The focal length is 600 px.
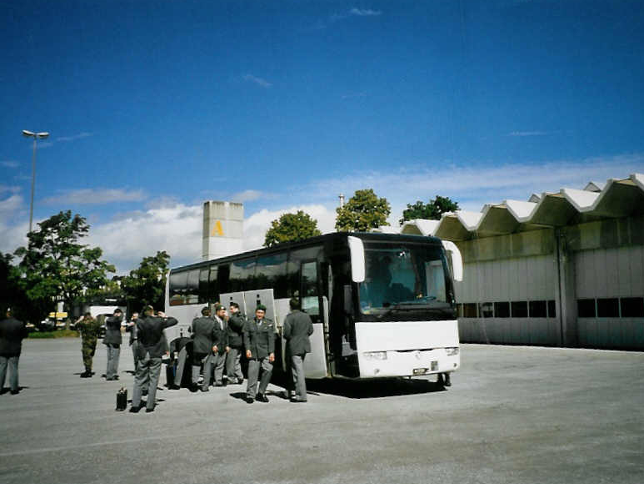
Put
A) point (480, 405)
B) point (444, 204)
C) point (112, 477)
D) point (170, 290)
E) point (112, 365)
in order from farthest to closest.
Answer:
point (444, 204) → point (170, 290) → point (112, 365) → point (480, 405) → point (112, 477)

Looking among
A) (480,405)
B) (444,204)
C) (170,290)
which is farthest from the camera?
(444,204)

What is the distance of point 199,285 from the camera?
58.9 ft

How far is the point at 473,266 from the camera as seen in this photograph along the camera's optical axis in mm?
29213

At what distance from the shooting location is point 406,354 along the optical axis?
1103 cm

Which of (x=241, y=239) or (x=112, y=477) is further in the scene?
(x=241, y=239)

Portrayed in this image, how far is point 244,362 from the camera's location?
1578 centimetres

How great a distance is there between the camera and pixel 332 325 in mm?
11602

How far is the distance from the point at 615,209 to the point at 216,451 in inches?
773

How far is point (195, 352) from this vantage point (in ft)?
41.2

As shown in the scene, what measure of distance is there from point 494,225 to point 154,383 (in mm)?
20144

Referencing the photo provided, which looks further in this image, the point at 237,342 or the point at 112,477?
the point at 237,342

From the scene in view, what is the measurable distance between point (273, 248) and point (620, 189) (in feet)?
44.8

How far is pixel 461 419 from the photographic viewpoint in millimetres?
8533

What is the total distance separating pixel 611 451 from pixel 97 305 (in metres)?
63.8

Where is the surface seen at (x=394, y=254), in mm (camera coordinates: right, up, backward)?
(1407, -252, -11609)

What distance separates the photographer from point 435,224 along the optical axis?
30346mm

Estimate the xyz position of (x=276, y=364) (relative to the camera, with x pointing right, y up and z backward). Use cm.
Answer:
(-107, -285, -1394)

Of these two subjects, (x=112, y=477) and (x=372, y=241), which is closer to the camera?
(x=112, y=477)

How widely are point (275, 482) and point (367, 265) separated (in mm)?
6221

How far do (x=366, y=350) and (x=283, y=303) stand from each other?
3106 mm

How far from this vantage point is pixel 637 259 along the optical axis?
71.9 ft

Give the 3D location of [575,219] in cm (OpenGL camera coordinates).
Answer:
(1027, 93, -2429)
